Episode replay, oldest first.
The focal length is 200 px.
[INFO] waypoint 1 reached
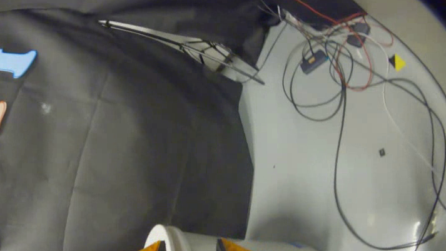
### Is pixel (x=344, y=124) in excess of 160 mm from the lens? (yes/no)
yes

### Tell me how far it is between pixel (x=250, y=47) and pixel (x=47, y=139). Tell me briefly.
approx 881 mm

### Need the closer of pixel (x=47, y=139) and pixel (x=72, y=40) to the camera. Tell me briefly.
Pixel (x=47, y=139).

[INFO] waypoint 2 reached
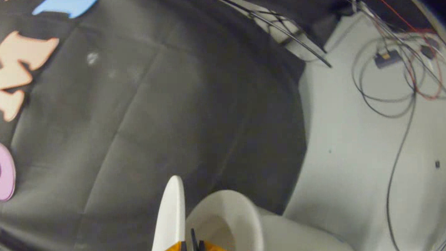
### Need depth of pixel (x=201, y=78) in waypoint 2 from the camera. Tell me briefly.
Estimated at 590 mm.

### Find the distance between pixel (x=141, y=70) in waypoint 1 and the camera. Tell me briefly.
Looks like 677 mm.

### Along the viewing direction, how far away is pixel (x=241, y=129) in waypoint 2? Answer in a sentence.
Pixel (x=241, y=129) in waypoint 2 sits about 619 mm away.

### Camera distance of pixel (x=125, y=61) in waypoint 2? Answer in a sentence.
It's 528 mm away.

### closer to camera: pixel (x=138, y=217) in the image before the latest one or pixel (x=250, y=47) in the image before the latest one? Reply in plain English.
Should be pixel (x=138, y=217) in the image before the latest one.

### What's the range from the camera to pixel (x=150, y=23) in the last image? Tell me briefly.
About 549 mm from the camera.

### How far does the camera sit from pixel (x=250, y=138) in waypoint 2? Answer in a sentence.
It's 625 mm away.

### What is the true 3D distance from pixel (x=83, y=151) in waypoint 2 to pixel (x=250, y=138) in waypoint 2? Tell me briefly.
approx 513 mm

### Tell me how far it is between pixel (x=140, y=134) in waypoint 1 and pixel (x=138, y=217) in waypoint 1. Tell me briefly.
Around 310 mm, point to point.

